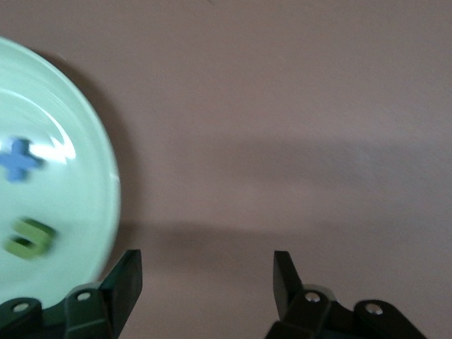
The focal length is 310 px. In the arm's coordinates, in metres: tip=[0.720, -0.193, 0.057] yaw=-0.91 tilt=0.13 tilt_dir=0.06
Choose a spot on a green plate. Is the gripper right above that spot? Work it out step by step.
Green plate: at (38, 88)
Where the gripper would land: (206, 245)
Offset right in the picture ≈ -0.107 m
Offset up in the picture ≈ 0.110 m
Picture right, in the arm's axes = (cos(yaw), sin(yaw)) = (cos(-0.91), sin(-0.91)) = (0.614, -0.790)
Picture up, in the arm's axes = (-sin(yaw), cos(yaw)) = (0.790, 0.614)
Move = offset right * picture right + offset up * picture up = -0.107 * (0.614, -0.790) + 0.110 * (0.790, 0.614) = (0.021, 0.152) m
Goal = tip + move = (0.720, -0.193) + (0.021, 0.152) = (0.741, -0.041) m
Distance to move = sqrt(0.021^2 + 0.152^2) = 0.153 m
Lined up (within 0.02 m)? 0.153 >= 0.02, so no
